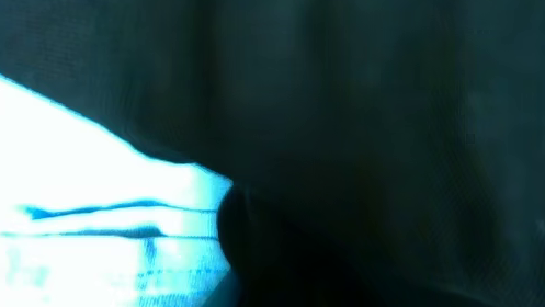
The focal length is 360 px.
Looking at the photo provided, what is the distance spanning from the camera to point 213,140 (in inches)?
3.46

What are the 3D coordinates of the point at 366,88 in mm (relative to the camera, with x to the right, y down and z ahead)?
(22, -15, 82)

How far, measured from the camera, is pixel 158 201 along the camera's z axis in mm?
102

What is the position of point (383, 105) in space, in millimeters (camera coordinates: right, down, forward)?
(26, -11, 82)

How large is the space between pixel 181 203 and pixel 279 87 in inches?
1.73

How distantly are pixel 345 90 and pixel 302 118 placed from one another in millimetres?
12

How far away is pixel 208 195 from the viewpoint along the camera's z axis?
0.327 feet

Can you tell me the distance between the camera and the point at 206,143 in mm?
88

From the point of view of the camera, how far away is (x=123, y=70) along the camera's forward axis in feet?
0.277

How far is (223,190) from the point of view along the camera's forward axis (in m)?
0.099

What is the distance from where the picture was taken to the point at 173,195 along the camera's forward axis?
3.99 inches

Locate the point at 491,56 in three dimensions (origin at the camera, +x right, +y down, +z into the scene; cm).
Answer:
(4.9, -2.2, 7.7)

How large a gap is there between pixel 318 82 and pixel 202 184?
43 millimetres

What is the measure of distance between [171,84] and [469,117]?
69 millimetres

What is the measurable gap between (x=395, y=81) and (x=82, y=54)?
0.074 m

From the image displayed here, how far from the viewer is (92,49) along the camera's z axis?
8.5 cm

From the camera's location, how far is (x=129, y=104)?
3.37 inches

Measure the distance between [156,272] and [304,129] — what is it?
0.203 ft
